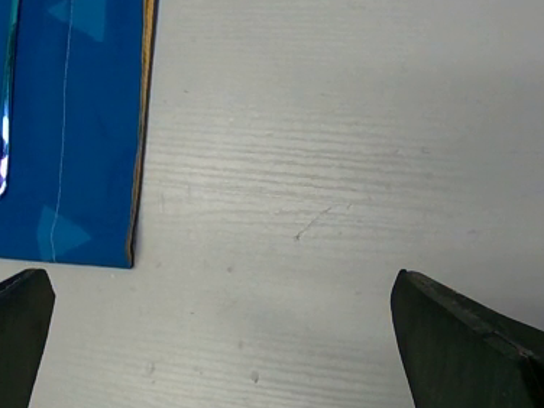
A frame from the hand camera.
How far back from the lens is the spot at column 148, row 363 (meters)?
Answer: The depth is 0.27 m.
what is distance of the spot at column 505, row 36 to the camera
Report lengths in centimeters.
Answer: Maybe 25 cm.
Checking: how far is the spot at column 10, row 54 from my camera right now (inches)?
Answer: Depth: 12 in.
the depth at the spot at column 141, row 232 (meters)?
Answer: It's 0.28 m away.
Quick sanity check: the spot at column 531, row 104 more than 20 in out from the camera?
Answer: no
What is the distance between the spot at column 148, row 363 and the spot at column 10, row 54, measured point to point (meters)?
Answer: My estimate is 0.18 m.
